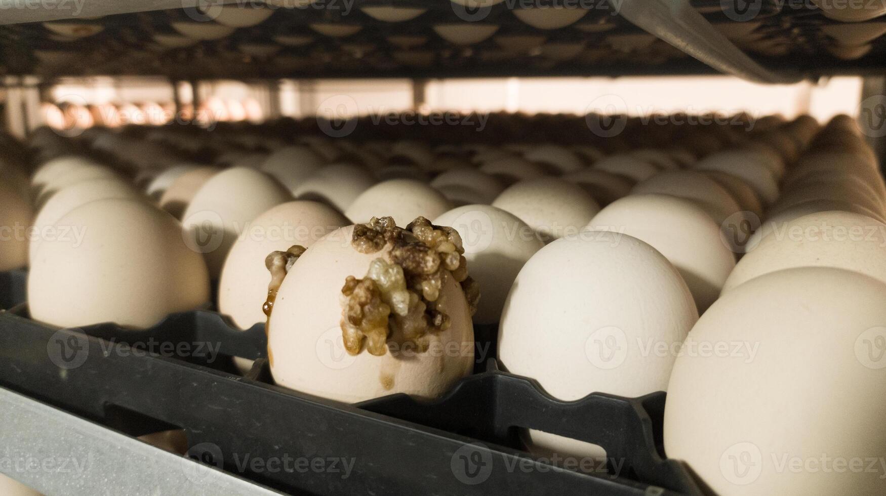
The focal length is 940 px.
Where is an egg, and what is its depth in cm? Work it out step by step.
Pixel: (594, 322)
Endpoints: (530, 436), (659, 253)
Apparent size = √((659 - 530)² + (436 - 253)²) = 224 px
True size ≈ 5.0 cm
Depth = focal length · true size / apparent size = 940 · 5.0 / 224 = 21.0 cm
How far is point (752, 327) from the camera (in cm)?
17.6
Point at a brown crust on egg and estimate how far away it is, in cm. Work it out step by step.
Pixel: (401, 284)
Endpoints: (354, 354), (442, 228)
Apparent size = √((442 - 354)² + (354 - 228)²) = 154 px
True size ≈ 3.2 cm
Depth = focal length · true size / apparent size = 940 · 3.2 / 154 = 19.5 cm
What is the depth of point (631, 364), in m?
0.20
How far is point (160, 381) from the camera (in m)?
0.22
